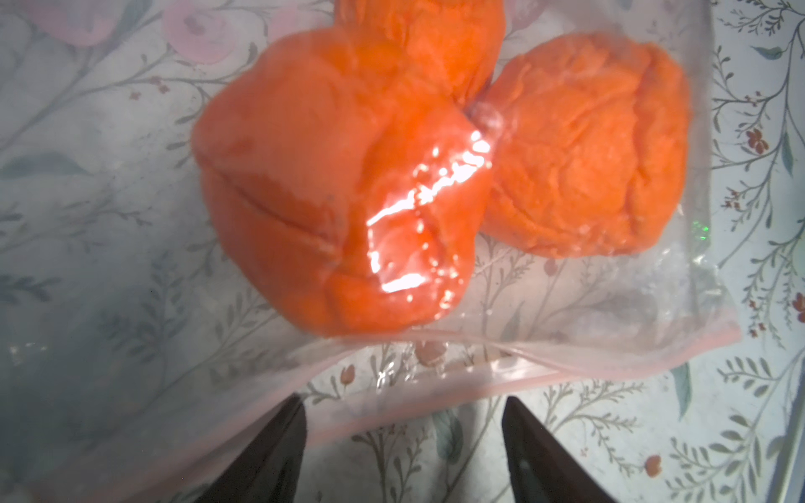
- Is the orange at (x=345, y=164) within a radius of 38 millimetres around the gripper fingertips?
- no
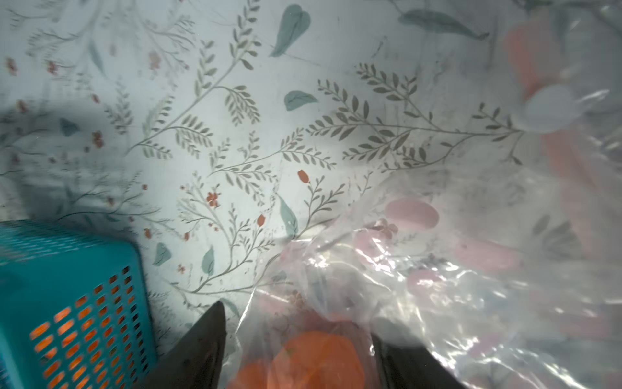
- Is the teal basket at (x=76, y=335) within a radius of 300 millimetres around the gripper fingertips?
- yes
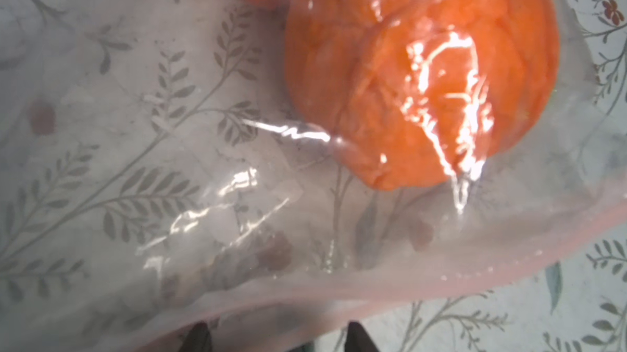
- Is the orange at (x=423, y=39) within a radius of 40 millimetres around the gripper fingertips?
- no
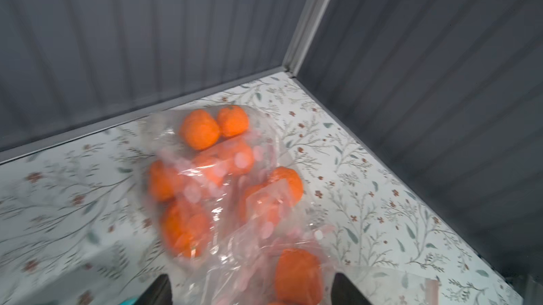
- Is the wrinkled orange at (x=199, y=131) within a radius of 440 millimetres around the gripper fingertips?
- yes
